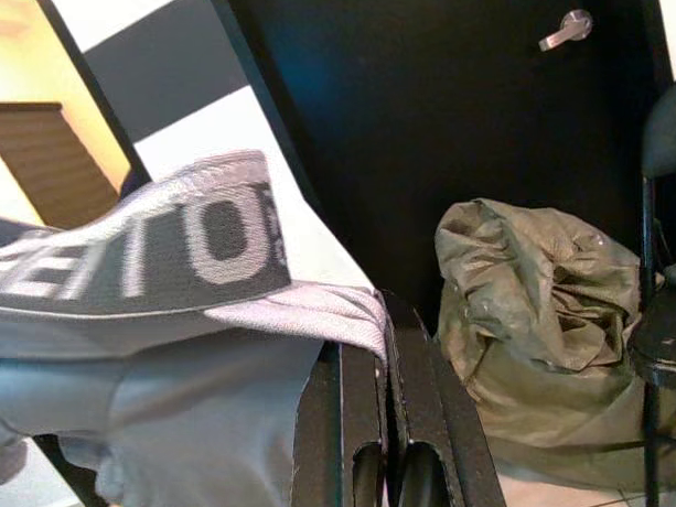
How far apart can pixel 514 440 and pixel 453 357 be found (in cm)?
20.4

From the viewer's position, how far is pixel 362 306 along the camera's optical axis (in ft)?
0.296

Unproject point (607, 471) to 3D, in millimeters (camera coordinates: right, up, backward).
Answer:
(514, -417, -857)

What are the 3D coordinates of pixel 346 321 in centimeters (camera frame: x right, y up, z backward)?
(0.2, -1.3, -8.4)

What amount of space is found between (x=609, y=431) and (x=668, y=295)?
0.266 meters

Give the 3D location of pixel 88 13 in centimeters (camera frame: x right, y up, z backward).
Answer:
(-56.7, 54.6, -99.0)

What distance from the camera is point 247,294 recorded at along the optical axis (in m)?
0.091

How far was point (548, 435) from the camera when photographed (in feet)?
2.832

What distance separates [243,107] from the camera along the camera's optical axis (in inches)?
40.57

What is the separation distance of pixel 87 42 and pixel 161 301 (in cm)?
118.0

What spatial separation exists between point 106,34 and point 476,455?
1211 millimetres

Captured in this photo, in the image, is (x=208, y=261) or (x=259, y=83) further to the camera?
(x=259, y=83)

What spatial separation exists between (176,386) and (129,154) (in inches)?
44.78

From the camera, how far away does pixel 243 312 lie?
0.282 feet

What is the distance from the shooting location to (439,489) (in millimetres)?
66

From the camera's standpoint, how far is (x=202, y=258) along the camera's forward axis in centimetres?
9.4

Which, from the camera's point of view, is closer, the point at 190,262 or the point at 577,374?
the point at 190,262

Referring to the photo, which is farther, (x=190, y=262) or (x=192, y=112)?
(x=192, y=112)

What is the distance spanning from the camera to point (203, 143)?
3.497 feet

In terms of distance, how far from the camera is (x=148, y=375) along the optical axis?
0.117 m

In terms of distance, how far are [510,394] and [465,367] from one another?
10.4 centimetres
